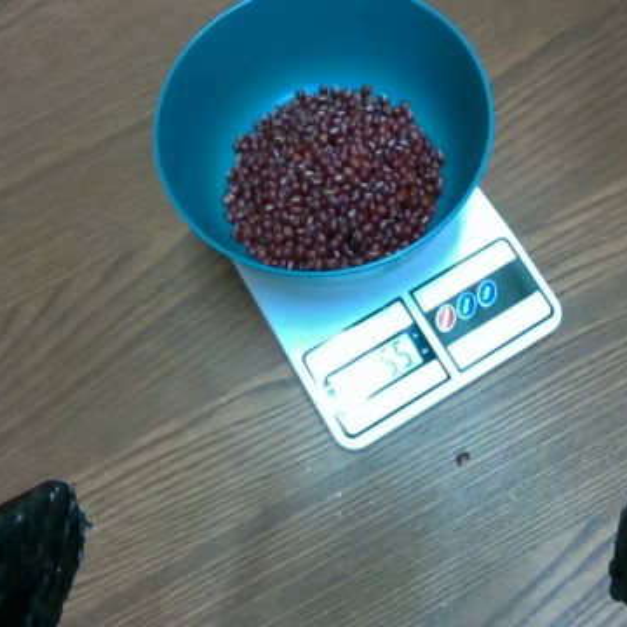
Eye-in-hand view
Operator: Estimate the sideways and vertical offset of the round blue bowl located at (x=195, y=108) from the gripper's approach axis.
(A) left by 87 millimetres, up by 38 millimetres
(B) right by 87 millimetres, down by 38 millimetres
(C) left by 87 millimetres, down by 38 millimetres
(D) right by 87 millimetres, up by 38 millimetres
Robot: A
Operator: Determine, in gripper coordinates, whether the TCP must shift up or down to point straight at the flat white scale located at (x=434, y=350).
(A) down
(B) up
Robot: A
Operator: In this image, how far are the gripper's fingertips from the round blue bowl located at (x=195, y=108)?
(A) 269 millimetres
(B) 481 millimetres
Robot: A
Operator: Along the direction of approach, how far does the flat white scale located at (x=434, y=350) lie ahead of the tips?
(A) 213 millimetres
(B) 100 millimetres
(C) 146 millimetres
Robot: A
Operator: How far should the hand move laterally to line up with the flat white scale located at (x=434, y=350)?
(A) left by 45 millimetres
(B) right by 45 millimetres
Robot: B
